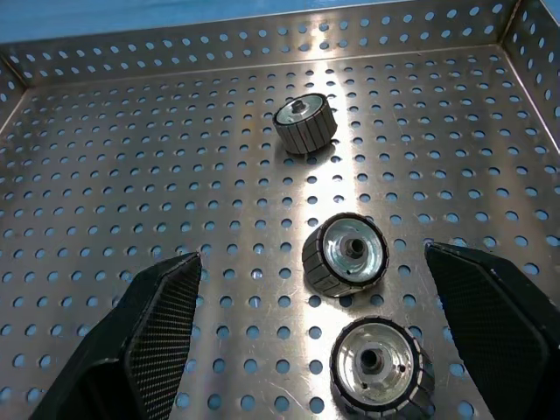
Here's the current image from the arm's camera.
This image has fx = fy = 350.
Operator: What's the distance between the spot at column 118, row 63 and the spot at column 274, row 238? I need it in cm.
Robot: They're about 21.4 centimetres apart.
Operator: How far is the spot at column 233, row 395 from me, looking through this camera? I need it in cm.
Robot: 15.4 centimetres, roughly.
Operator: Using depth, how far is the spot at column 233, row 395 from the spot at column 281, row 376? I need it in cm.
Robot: 2.3 centimetres
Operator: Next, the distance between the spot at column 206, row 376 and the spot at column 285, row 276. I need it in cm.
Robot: That's roughly 6.1 centimetres.
